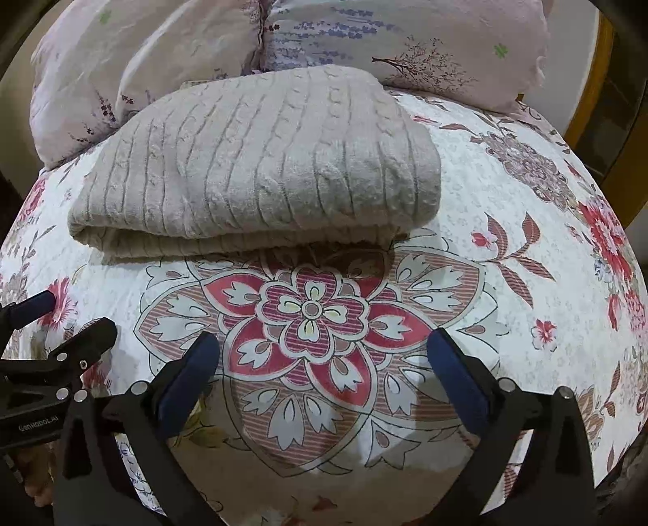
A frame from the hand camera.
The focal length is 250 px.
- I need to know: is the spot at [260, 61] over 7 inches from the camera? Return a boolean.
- True
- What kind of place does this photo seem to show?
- It seems to show a bed or similar padded furniture with pillows and a patterned cover.
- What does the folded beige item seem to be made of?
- It seems to be made of a soft cable-knit yarn.
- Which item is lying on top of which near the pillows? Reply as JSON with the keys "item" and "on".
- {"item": "folded cable-knit fabric", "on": "floral-patterned cover"}
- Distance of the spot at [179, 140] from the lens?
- About 4.1 inches.
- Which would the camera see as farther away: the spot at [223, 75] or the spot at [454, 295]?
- The spot at [223, 75].
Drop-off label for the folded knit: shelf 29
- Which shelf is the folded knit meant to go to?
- Shelf 29
